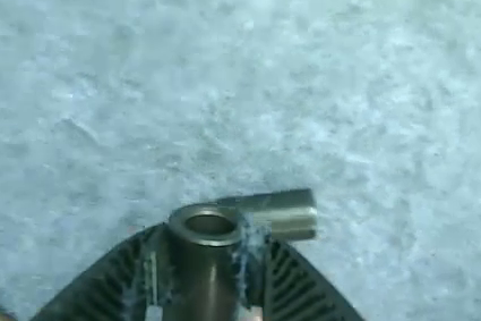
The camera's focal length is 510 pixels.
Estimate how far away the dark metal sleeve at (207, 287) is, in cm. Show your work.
True span ~ 1.5 cm
Edges: (174, 286), (238, 288)
Span in pixels = sqrt((238 - 174)**2 + (288 - 286)**2) = 64 px
Depth = focal length * true span / span in pixels = 510 * 1.5 / 64 = 12.0 cm
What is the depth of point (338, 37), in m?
0.17
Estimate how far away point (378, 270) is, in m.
0.19
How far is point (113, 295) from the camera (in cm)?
10.0
